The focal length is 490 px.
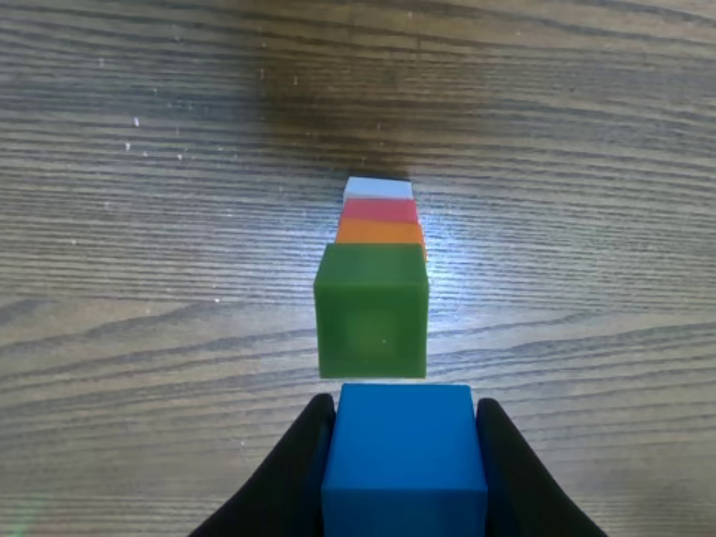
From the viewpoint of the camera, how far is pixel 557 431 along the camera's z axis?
0.809 feet

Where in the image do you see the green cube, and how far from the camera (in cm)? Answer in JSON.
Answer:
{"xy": [373, 312], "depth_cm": 11.4}

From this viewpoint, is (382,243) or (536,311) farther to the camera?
(536,311)

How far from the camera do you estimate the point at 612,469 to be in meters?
0.254

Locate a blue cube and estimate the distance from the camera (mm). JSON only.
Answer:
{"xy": [404, 460], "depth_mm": 75}

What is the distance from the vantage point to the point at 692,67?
180 millimetres

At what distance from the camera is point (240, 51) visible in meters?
0.190

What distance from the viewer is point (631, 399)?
0.777 feet

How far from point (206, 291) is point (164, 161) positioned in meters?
0.059

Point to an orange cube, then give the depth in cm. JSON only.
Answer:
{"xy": [379, 231], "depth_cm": 14.6}

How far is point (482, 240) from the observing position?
210mm

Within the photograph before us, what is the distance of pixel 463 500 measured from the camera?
65mm

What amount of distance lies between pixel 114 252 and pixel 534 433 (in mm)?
220

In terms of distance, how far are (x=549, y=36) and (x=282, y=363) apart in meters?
0.182

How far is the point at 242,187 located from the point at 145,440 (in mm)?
147

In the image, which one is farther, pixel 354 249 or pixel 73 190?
pixel 73 190

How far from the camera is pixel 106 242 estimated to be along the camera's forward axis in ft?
0.725

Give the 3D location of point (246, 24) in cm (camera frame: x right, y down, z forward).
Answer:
(-4.1, -9.1, 18.6)

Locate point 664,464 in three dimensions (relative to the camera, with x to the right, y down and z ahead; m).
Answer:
(0.168, 0.108, 0.251)

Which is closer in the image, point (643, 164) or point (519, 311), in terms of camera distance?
point (643, 164)
